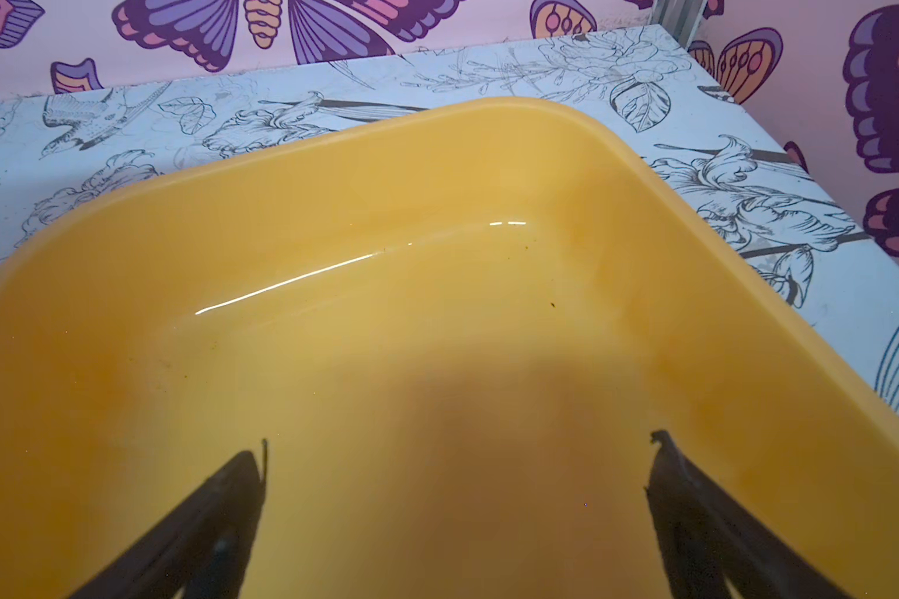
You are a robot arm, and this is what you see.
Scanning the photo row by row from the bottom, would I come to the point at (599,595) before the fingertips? Yes.
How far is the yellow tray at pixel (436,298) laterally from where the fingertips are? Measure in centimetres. Left by 0.9 cm.
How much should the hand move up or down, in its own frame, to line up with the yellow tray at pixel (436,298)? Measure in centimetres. Down by 2.5 cm.
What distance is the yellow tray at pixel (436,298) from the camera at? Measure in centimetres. 20.5 cm.
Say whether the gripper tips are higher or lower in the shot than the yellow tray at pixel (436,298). Lower.
